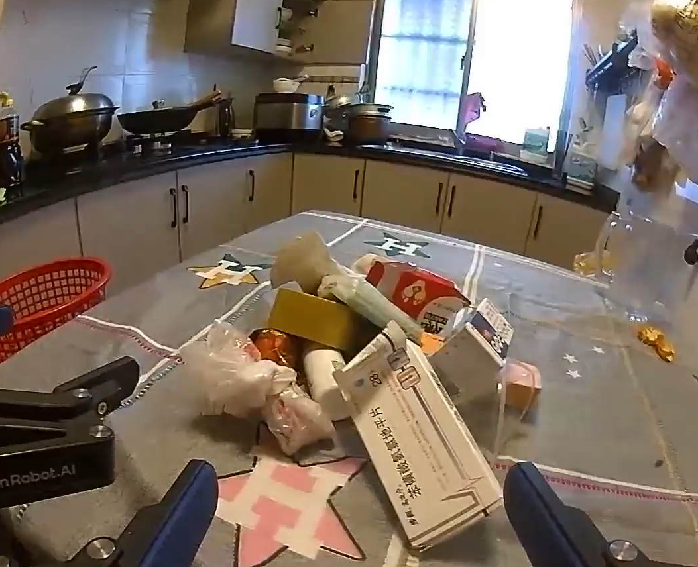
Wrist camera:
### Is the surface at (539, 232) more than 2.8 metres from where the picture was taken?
nope

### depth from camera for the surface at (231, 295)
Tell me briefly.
Measured from the camera, the surface at (231, 295) is 0.42 metres away.

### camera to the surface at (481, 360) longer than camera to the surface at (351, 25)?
nope

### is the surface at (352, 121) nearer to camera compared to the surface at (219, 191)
nope

